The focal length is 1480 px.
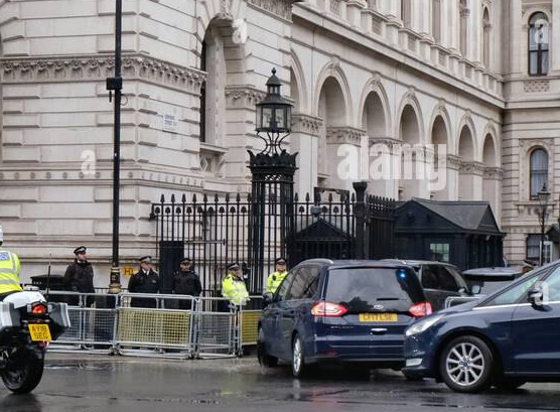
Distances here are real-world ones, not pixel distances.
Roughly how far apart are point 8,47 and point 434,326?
16.3 metres

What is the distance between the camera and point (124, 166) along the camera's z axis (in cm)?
2925

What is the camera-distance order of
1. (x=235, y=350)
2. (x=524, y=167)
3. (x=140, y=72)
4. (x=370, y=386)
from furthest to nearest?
(x=524, y=167)
(x=140, y=72)
(x=235, y=350)
(x=370, y=386)

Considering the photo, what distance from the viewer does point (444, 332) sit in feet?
53.7

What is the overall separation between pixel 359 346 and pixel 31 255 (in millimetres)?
12434

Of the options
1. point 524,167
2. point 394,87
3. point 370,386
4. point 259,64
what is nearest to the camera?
point 370,386

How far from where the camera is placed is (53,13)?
30.0 metres

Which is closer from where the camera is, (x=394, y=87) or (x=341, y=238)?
(x=341, y=238)

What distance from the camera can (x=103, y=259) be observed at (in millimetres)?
28898

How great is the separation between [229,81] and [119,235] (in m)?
7.13

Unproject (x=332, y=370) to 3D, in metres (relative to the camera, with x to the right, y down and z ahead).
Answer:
(0.74, 2.31, 20.79)

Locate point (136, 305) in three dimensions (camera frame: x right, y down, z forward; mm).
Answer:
(-2376, 1658, 24838)

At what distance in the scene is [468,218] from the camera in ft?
109

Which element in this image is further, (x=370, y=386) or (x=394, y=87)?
(x=394, y=87)

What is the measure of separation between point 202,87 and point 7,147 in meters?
5.30

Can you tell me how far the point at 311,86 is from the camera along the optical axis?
41.0 metres

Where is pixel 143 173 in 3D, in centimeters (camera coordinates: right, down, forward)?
(-267, -63, 2941)

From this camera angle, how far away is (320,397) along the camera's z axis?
16287 millimetres

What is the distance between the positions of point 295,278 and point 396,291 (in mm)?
1933

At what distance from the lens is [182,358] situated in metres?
23.5

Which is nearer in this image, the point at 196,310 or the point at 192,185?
the point at 196,310

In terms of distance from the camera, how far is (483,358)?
16.2 meters

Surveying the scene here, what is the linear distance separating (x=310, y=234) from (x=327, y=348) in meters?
8.00
